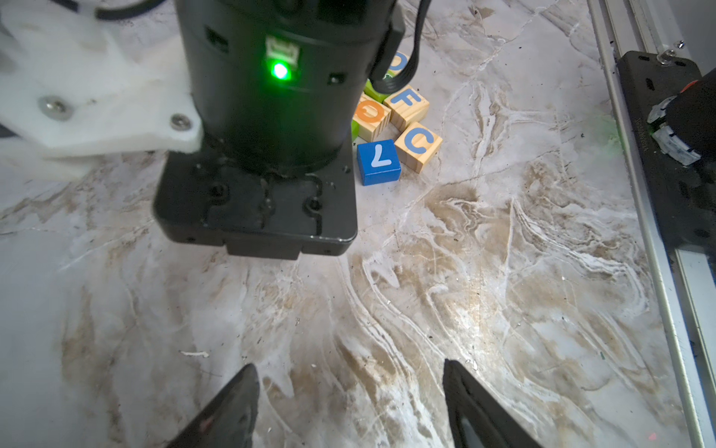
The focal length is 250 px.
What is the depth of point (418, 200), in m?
0.204
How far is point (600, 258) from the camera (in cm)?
18.9
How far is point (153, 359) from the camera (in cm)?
16.0
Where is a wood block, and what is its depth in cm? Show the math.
Position in the image: (371, 117)
Endpoints: (359, 135), (378, 102)
Span in pixels = √((378 - 359)² + (135 - 102)²) = 38 px
Physical span ≈ 3.2 cm
Distance = focal length · physical span / span in pixels = 250 · 3.2 / 38 = 21.1 cm
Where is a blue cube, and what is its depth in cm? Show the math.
Position in the image: (379, 164)
Endpoints: (375, 142), (382, 182)
Span in pixels = √((382 - 375)² + (182 - 142)²) = 41 px
Physical span ≈ 3.1 cm
Distance = focal length · physical span / span in pixels = 250 · 3.1 / 41 = 18.9 cm
